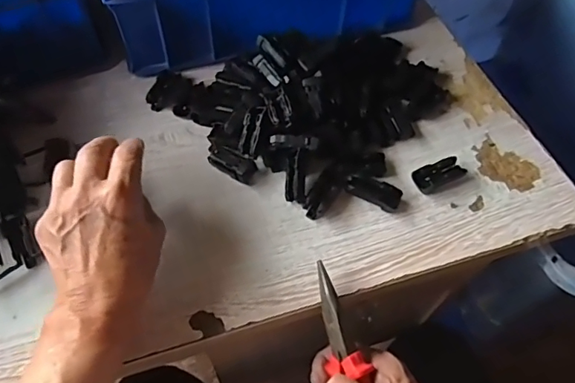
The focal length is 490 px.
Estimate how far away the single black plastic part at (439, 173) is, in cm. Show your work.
Edge pixels: (413, 181), (456, 157)
Real span ~ 4.5 cm
Span in pixels = sqrt((456 - 413)**2 + (181 - 157)**2) = 49 px
Distance = focal length * real span / span in pixels = 490 * 4.5 / 49 = 45.0 cm
